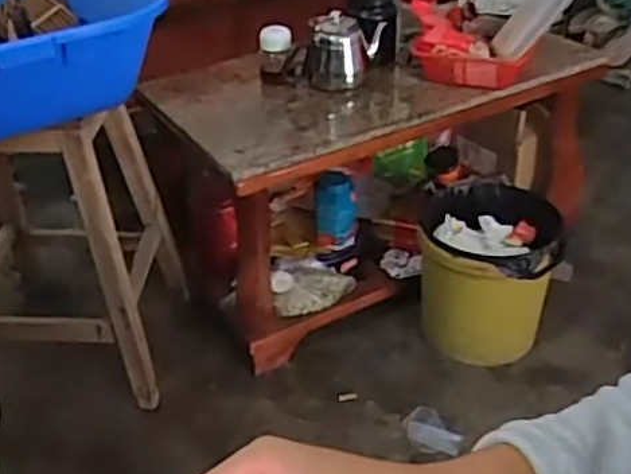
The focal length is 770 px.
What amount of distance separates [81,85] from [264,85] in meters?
0.463

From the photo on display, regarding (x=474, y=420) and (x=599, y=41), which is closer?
(x=474, y=420)

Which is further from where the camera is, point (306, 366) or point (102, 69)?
point (306, 366)

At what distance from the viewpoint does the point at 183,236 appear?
154.8 centimetres

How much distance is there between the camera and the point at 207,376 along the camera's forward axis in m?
1.535

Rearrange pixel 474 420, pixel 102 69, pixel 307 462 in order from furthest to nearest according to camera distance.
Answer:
pixel 474 420 → pixel 102 69 → pixel 307 462

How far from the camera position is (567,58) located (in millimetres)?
1519

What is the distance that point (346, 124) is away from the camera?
1.336 meters

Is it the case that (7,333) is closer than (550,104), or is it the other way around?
(7,333)

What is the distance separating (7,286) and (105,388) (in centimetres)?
38.1

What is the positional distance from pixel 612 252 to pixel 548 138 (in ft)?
0.932

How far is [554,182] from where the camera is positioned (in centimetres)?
179.3

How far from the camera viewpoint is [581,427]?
1.277 feet

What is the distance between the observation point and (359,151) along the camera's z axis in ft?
4.412

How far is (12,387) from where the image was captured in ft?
4.560

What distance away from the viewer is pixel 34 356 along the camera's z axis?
139.0 centimetres

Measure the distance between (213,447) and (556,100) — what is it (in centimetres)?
100.6

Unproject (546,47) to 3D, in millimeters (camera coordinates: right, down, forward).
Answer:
(453, -370, 1538)

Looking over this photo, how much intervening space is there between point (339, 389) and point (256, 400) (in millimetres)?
158

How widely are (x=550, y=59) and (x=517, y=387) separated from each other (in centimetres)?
63.3

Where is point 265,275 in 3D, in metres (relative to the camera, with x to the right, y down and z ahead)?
(-0.093, 0.072, 1.433)

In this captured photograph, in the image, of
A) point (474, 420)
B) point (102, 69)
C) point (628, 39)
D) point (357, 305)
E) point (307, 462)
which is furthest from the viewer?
point (628, 39)

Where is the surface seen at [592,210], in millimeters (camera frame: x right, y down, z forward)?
(702, -66, 1982)
